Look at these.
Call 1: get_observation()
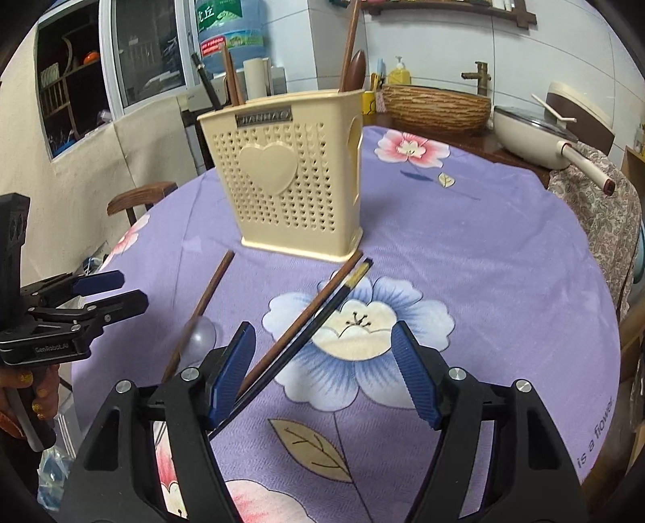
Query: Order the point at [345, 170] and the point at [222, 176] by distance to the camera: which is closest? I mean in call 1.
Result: the point at [345, 170]
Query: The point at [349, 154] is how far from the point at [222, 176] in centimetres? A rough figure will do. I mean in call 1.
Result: 13 centimetres
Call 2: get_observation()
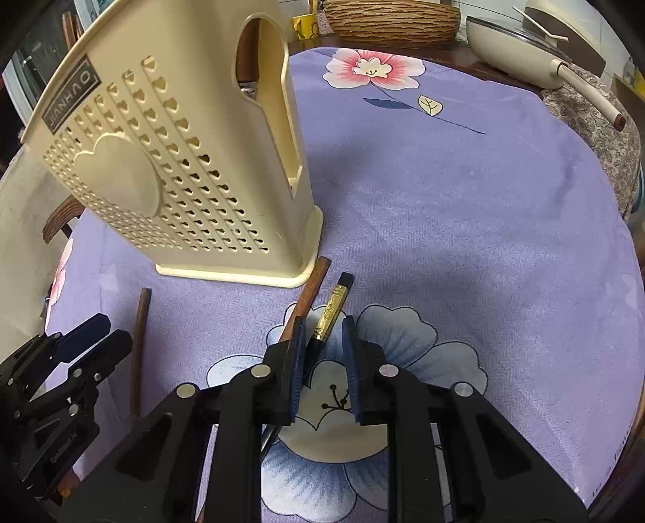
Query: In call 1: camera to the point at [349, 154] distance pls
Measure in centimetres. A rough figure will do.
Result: 18 centimetres
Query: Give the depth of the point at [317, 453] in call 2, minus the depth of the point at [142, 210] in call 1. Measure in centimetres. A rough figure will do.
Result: -76 centimetres
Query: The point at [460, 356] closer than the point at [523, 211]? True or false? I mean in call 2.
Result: true
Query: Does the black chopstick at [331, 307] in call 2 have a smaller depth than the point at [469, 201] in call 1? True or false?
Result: true
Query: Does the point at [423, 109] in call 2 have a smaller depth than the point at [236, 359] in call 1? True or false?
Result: false
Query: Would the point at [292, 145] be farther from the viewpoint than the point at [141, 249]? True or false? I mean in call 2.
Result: false
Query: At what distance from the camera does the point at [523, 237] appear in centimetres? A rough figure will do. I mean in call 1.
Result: 23 centimetres
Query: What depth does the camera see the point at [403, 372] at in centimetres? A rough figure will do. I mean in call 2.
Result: 8 centimetres
